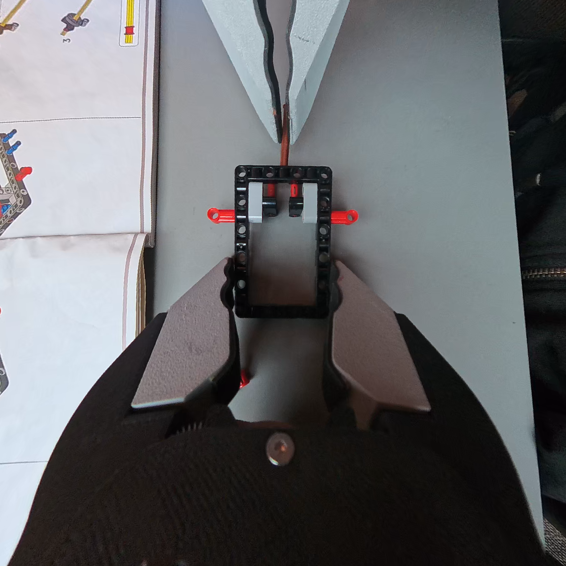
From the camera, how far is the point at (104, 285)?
13.6 cm
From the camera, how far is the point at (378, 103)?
17.7 cm
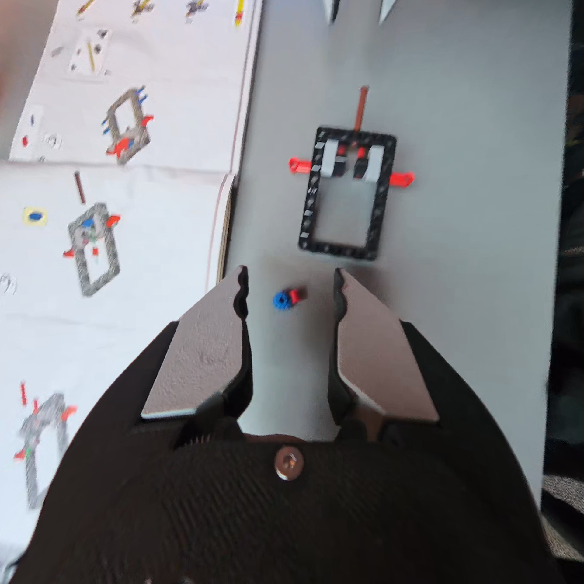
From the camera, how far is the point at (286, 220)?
18.8 cm
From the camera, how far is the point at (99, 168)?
19.0 cm
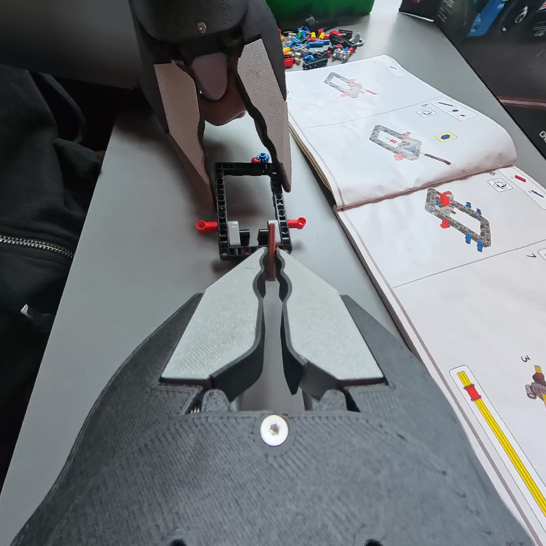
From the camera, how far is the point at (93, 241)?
21.3 cm
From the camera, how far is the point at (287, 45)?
36.0 cm
